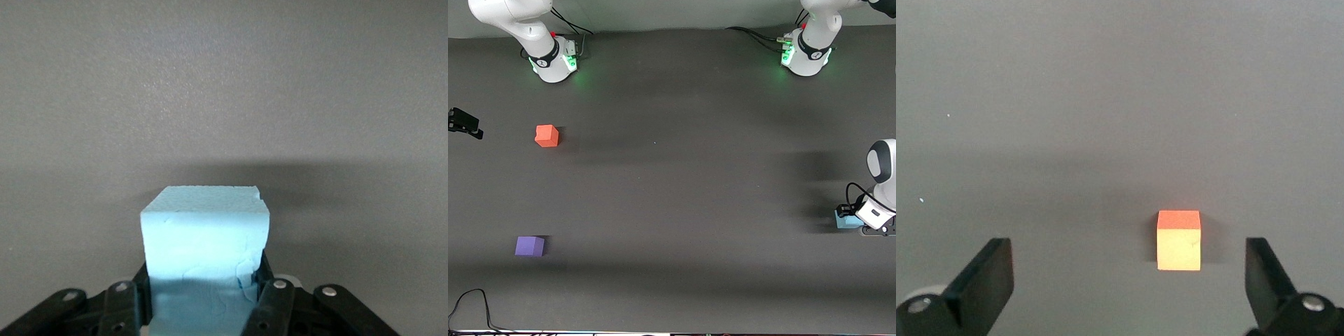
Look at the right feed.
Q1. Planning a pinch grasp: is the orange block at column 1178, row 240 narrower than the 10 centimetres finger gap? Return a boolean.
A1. True

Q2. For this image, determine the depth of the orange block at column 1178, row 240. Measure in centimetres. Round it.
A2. 55 centimetres.

